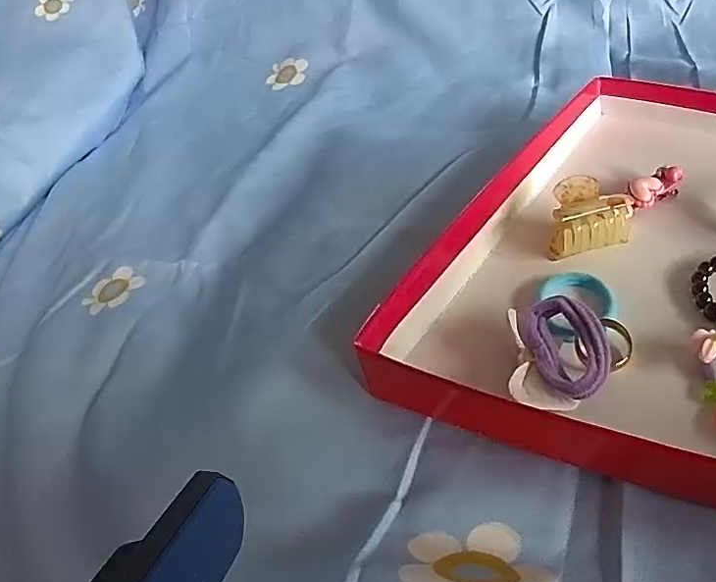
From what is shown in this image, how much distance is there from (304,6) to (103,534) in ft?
1.812

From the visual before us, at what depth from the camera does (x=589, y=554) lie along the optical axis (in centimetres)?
16.3

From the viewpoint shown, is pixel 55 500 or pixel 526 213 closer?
pixel 55 500

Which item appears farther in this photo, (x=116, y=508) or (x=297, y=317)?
(x=297, y=317)

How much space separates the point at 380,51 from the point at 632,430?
0.478 m

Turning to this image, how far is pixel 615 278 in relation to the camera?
10.03 inches

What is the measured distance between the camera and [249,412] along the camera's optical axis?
0.241 meters

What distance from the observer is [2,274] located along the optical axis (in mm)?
470

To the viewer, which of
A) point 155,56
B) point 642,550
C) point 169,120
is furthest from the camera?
point 155,56

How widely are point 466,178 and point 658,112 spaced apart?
151 millimetres

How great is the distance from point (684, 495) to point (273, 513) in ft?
0.453

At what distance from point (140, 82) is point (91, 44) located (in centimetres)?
8.5

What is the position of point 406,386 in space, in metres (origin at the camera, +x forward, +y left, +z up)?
(0.215, -0.017, -0.034)

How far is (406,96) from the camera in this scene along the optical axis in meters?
0.513

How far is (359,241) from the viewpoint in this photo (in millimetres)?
319

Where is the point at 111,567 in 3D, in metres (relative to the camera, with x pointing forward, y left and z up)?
(0.079, 0.039, -0.040)

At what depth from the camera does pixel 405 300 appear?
243mm

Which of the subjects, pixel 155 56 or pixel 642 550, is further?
pixel 155 56

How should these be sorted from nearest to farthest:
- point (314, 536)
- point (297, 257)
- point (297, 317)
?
point (314, 536) < point (297, 317) < point (297, 257)

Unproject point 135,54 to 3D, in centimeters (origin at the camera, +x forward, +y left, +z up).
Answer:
(69.1, 29.3, 29.2)

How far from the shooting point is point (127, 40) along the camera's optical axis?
0.682 metres

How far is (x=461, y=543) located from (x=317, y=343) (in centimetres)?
11.5

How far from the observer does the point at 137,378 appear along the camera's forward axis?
0.310 metres
